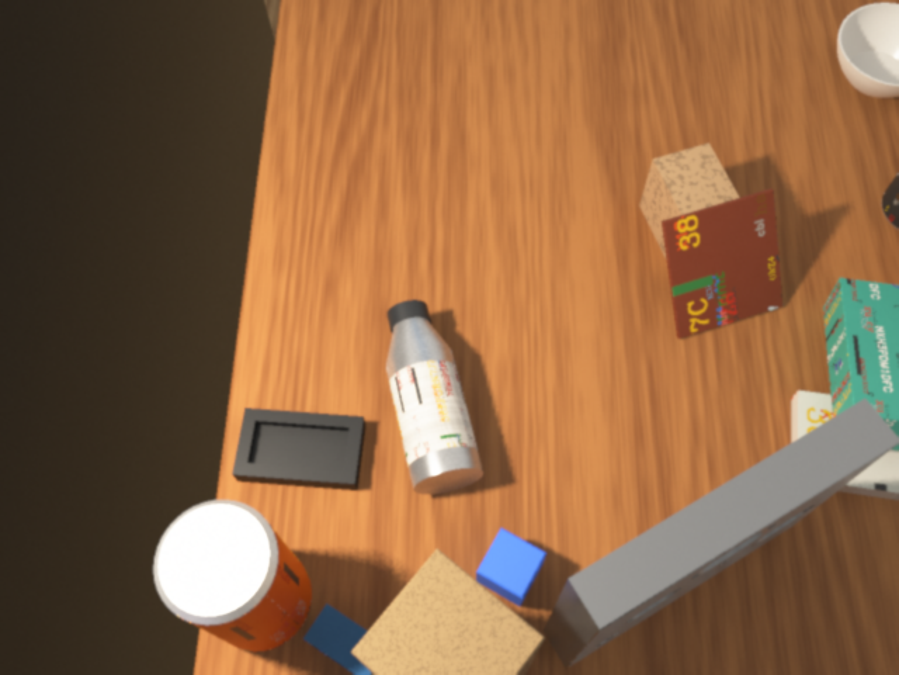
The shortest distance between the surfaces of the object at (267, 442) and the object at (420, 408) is 0.02m.
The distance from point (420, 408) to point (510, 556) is 0.11m.
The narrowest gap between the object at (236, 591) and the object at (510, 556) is 0.11m.
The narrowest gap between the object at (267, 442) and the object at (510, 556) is 0.10m.
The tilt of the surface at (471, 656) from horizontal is 0 deg.
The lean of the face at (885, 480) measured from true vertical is 90 deg.
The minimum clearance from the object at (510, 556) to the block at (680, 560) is 0.02m.
